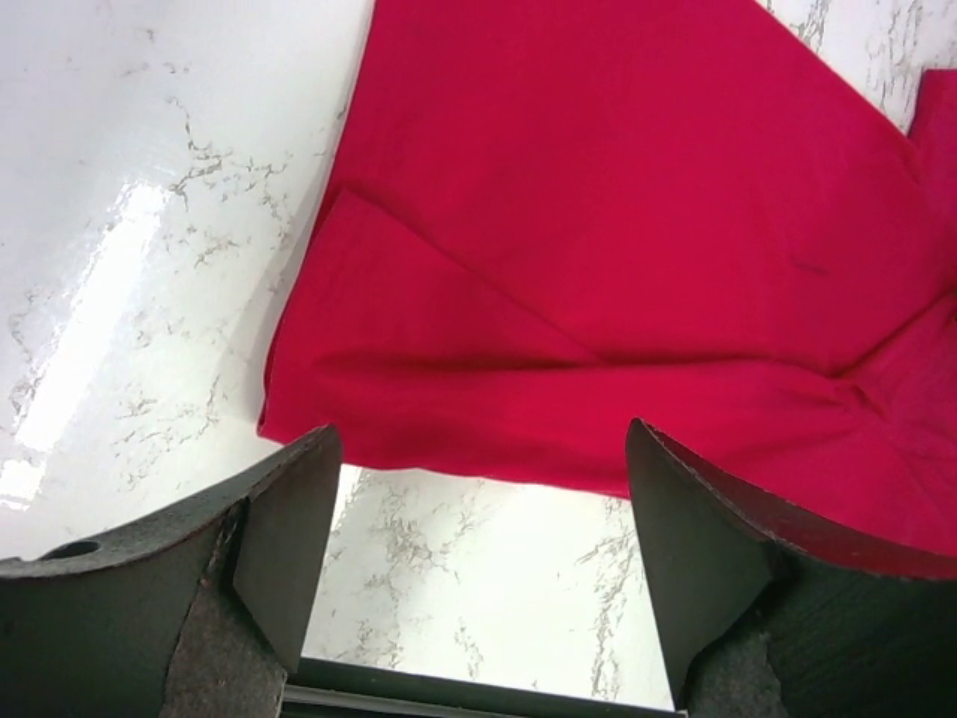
Measured against the claw, the cloth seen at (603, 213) lies right.
Along the tool axis, the cloth sits beyond the tool tip by 19 cm.
